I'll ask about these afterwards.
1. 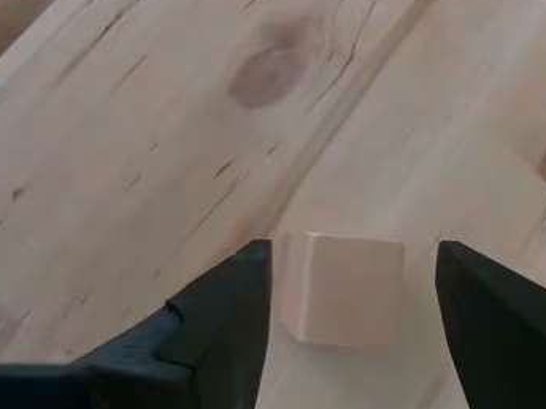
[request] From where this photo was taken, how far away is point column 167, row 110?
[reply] Close to 165 mm.
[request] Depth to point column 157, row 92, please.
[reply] About 165 mm from the camera.
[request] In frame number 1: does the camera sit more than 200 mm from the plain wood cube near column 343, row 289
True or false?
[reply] False
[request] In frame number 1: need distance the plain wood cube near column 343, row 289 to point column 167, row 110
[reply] Roughly 78 mm in a straight line.
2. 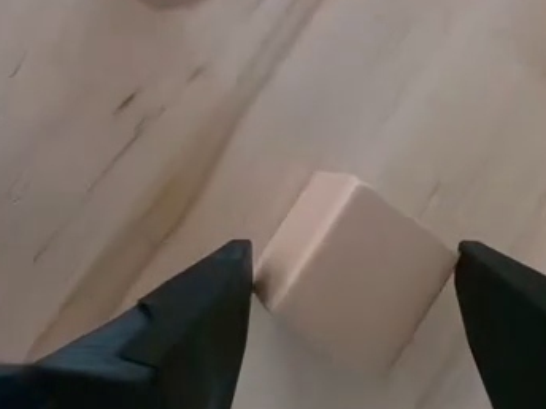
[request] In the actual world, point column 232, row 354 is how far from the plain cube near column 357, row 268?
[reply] About 29 mm apart.
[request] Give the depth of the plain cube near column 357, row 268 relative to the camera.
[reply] I'd say 102 mm.
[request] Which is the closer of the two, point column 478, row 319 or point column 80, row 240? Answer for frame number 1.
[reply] Point column 478, row 319 is closer to the camera.
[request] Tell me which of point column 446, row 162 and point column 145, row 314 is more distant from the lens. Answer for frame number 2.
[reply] Point column 446, row 162 is the farther one.
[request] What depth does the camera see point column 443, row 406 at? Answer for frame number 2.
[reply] Roughly 135 mm from the viewpoint.
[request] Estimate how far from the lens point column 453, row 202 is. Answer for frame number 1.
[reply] It's about 180 mm away.
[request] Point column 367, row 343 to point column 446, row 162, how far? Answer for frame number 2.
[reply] Best guess: 54 mm.
